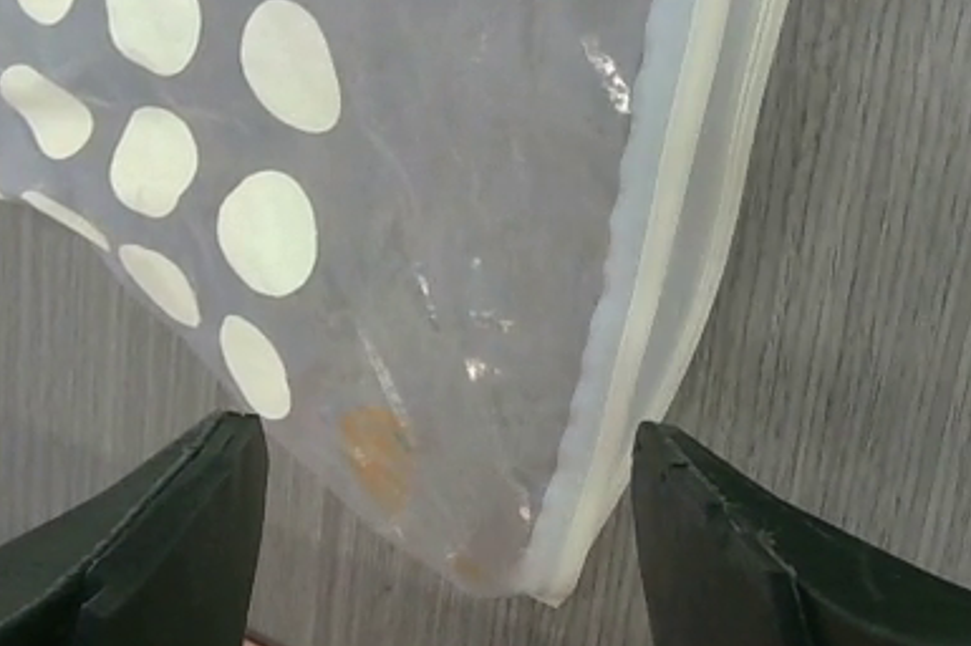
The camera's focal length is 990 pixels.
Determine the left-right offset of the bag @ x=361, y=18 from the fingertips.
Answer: left by 0.021 m
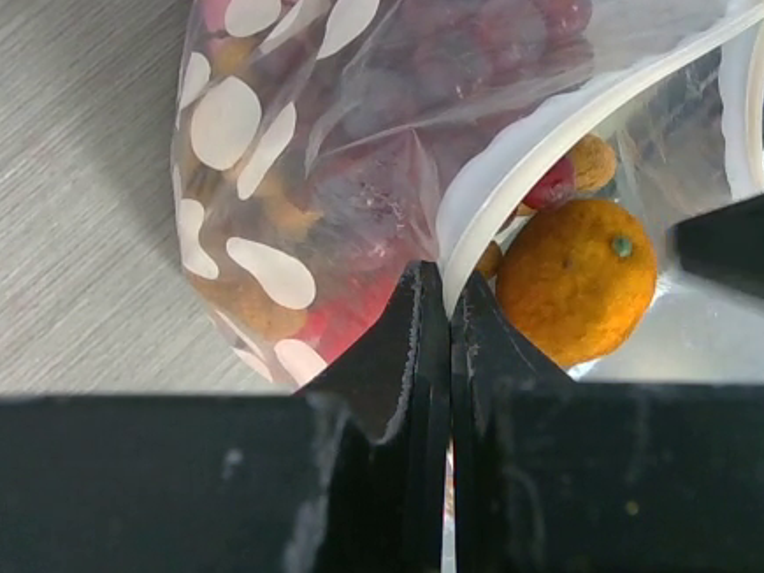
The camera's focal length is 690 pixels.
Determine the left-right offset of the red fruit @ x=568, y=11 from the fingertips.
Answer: right by 0.029 m
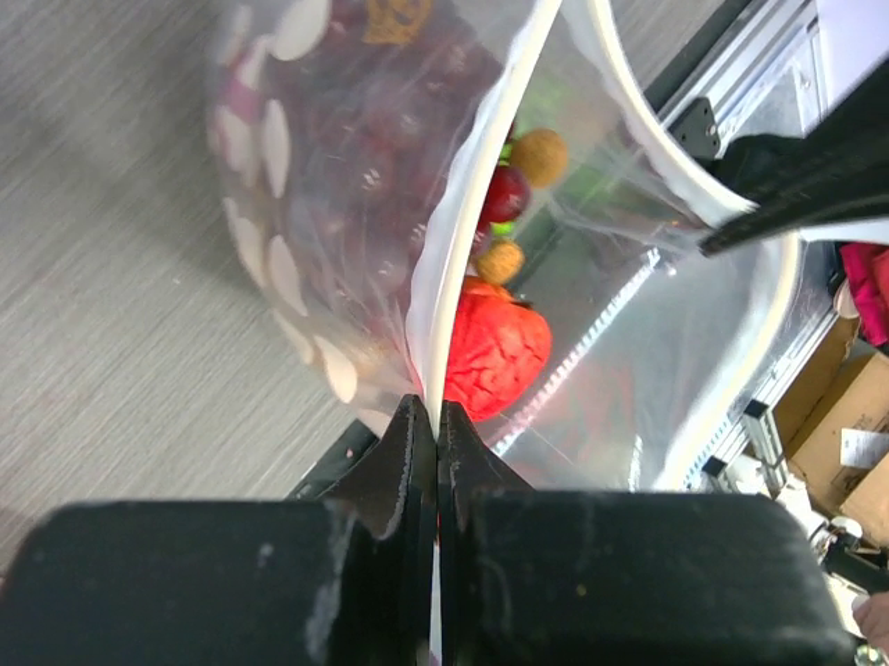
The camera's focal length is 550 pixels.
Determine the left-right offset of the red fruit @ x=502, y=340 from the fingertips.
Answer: right by 0.029 m
